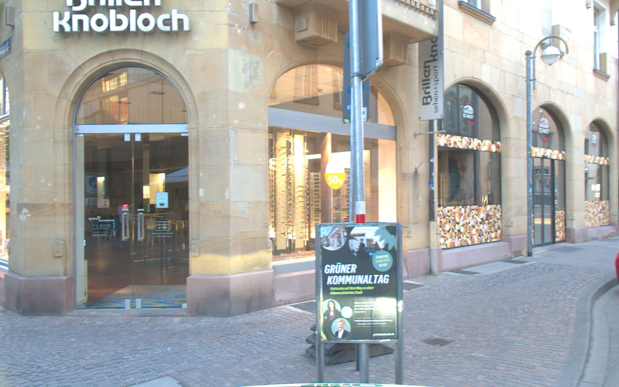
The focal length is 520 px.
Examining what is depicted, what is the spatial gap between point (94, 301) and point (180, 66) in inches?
131

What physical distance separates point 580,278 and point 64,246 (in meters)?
8.32

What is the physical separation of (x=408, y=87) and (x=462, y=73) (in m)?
1.88

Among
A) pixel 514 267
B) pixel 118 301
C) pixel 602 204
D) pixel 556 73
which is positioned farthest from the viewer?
pixel 602 204

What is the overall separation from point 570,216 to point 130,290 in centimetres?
1237

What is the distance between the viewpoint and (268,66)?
6.90 meters

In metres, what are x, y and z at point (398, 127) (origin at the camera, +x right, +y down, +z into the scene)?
(1.49, -1.07, 9.26)

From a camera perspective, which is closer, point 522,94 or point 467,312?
point 467,312

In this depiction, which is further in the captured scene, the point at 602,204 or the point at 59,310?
the point at 602,204

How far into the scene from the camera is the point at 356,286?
404 centimetres

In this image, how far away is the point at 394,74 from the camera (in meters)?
8.92

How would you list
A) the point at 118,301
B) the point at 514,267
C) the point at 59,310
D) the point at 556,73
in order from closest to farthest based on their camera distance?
the point at 59,310, the point at 118,301, the point at 514,267, the point at 556,73

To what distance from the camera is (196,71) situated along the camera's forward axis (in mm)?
6422

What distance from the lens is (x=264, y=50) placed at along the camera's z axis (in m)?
6.85

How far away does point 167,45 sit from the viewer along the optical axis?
6.47m

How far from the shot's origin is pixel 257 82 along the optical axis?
675 cm

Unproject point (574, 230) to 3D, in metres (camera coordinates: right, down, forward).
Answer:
(7.48, 1.09, 14.97)

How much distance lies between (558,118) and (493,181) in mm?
4389

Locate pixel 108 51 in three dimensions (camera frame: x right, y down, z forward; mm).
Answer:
(-2553, -1636, 6448)

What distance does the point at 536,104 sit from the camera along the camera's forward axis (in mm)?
13076

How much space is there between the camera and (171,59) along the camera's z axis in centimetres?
646

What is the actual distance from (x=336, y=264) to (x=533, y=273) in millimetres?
6948

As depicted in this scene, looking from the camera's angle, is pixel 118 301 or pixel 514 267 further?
pixel 514 267
